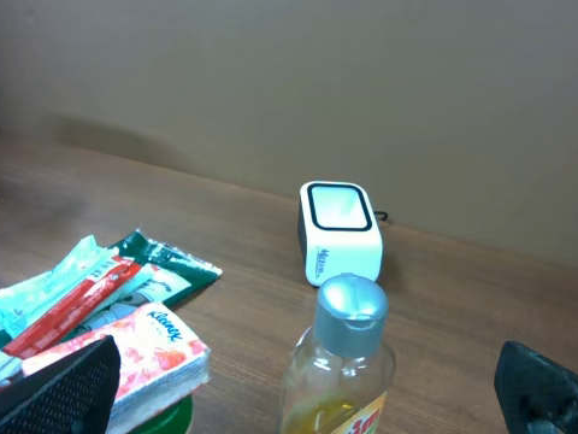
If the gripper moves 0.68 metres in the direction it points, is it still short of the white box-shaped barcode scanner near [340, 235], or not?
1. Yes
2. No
2.

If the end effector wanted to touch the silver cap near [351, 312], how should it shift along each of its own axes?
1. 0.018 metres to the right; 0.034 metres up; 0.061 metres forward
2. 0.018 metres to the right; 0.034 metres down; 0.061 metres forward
2.

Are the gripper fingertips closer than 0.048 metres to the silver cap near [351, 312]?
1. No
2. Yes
1.

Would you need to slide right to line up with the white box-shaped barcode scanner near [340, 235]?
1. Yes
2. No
1.

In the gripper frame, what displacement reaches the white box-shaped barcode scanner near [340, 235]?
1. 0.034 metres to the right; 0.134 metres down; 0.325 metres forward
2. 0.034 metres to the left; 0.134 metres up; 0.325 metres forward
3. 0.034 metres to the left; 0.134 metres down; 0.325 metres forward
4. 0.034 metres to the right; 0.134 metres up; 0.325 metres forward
1.

